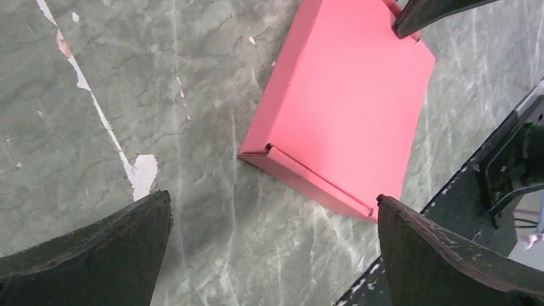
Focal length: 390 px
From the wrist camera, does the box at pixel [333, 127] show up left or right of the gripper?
right
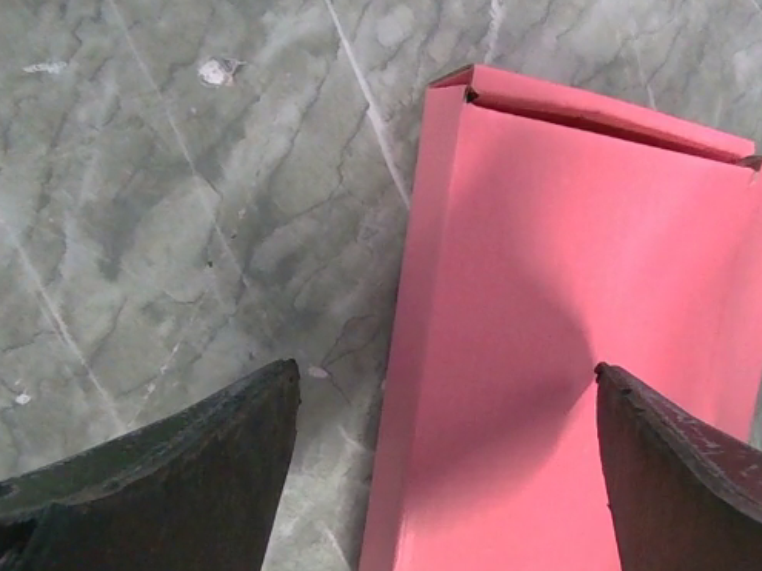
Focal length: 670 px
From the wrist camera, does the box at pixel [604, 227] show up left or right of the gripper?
right
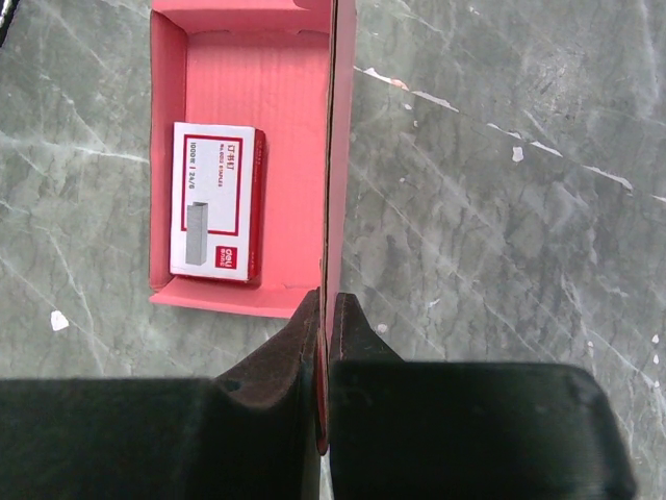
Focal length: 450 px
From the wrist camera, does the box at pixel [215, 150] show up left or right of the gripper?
left
